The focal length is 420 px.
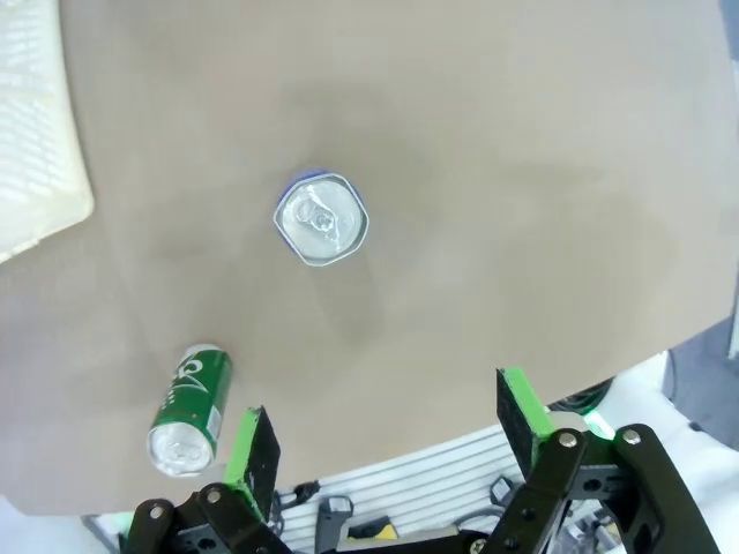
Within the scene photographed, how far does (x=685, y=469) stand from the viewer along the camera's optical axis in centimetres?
44.5

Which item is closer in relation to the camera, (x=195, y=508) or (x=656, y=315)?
(x=195, y=508)

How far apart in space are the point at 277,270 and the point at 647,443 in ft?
1.063

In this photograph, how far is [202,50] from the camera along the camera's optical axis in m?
0.295

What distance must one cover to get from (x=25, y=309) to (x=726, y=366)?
118.63 inches

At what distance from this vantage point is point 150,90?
0.974 feet

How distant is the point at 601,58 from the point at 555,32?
6.3 cm

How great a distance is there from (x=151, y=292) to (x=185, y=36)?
0.764ft

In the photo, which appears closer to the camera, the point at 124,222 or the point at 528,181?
the point at 124,222

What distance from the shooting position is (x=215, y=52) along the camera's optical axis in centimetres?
29.8

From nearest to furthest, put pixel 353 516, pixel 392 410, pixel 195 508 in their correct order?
pixel 195 508 < pixel 392 410 < pixel 353 516

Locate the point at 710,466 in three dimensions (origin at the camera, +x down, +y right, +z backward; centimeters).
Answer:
(26.6, 49.5, -41.6)

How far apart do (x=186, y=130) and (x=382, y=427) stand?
0.357 meters

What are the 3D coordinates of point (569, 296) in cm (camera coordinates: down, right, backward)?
(1.3, 22.4, -43.1)

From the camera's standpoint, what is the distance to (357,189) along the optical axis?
0.358 m

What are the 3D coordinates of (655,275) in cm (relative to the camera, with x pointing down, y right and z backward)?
(-1.1, 36.7, -45.0)

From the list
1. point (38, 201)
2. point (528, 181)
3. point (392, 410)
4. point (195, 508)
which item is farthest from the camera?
point (392, 410)

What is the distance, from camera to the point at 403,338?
0.411m

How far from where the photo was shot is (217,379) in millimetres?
330

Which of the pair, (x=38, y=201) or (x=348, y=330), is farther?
(x=348, y=330)

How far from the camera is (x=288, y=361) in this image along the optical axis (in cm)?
39.7

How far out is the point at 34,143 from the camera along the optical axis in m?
0.228

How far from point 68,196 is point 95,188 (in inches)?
1.42
